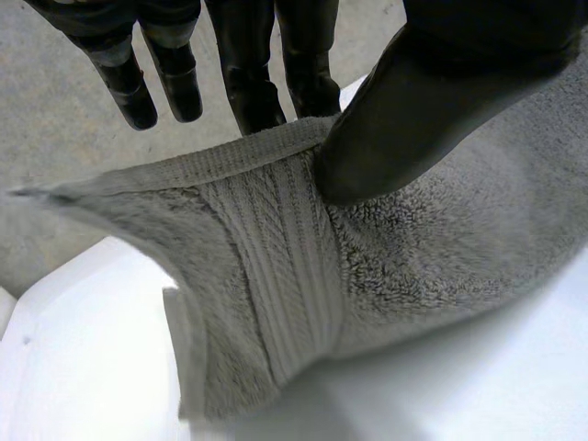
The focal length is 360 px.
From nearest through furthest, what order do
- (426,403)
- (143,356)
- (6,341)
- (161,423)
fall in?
(426,403) → (161,423) → (143,356) → (6,341)

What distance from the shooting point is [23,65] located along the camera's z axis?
57.5cm

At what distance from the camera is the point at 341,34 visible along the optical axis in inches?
31.61

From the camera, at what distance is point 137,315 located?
16.61 inches

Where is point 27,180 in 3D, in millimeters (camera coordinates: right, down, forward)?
(-468, -75, 624)

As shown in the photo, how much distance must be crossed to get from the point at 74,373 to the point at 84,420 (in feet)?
0.259

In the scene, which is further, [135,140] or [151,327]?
[135,140]

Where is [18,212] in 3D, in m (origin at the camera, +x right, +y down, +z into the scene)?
(-0.489, -0.019, 0.632)

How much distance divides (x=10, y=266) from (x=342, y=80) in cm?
77.7

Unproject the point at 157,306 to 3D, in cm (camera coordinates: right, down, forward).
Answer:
(-16.0, 9.7, 41.9)

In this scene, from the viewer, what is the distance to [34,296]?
0.623 meters

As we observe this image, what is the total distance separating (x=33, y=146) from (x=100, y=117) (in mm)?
119

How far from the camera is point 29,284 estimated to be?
0.671 m

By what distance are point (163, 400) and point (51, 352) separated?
23.4cm

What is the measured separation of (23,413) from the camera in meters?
0.376

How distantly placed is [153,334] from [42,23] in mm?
540

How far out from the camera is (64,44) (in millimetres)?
590

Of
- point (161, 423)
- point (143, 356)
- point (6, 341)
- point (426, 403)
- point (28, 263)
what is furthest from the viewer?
point (28, 263)

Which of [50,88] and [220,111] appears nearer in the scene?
[50,88]

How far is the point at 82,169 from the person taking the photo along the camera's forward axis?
25.84 inches

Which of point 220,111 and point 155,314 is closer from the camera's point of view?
point 155,314

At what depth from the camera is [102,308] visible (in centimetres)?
47.3

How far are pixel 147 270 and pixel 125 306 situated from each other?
65mm
